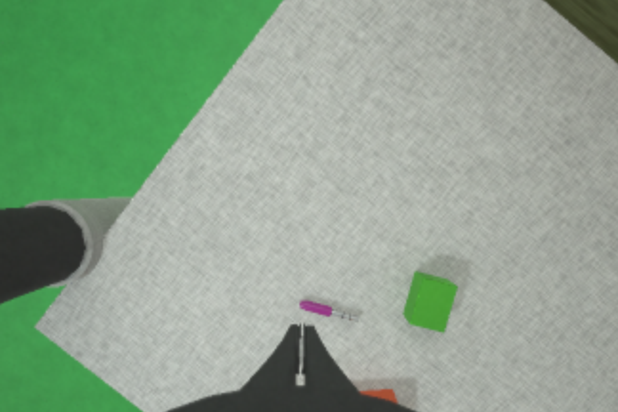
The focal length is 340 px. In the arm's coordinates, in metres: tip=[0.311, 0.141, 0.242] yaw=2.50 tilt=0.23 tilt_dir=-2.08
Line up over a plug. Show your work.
Plug: at (325, 309)
Going straight down, the gripper lands at: (312, 236)
Error right in the picture ≈ 0.015 m
Error up in the picture ≈ -0.074 m
Picture right, in the arm's axes = (cos(yaw), sin(yaw)) = (cos(2.50), sin(2.50)) = (-0.801, 0.598)
Picture up, in the arm's axes = (-sin(yaw), cos(yaw)) = (-0.598, -0.801)
Move = error right × picture right + error up × picture up = 0.015 × (-0.801, 0.598) + (-0.074) × (-0.598, -0.801) = (0.032, 0.068) m
Target = tip + move = (0.311, 0.141) + (0.032, 0.068) = (0.343, 0.209) m
Distance to move = √(0.032² + 0.068²) = 0.075 m
Lined up to begin with (within 0.02 m)? 0.075 ≥ 0.02, so no
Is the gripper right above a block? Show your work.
Block: at (430, 302)
Going straight down, the gripper lands at: (312, 236)
Error right in the picture ≈ 0.117 m
Error up in the picture ≈ -0.056 m
Picture right, in the arm's axes = (cos(yaw), sin(yaw)) = (cos(2.50), sin(2.50)) = (-0.801, 0.598)
Picture up, in the arm's axes = (-sin(yaw), cos(yaw)) = (-0.598, -0.801)
Move = error right × picture right + error up × picture up = 0.117 × (-0.801, 0.598) + (-0.056) × (-0.598, -0.801) = (-0.060, 0.115) m
Target = tip + move = (0.311, 0.141) + (-0.060, 0.115) = (0.251, 0.256) m
Distance to move = √((-0.060)² + 0.115²) = 0.130 m
Lined up (within 0.02 m)? 0.130 ≥ 0.02, so no
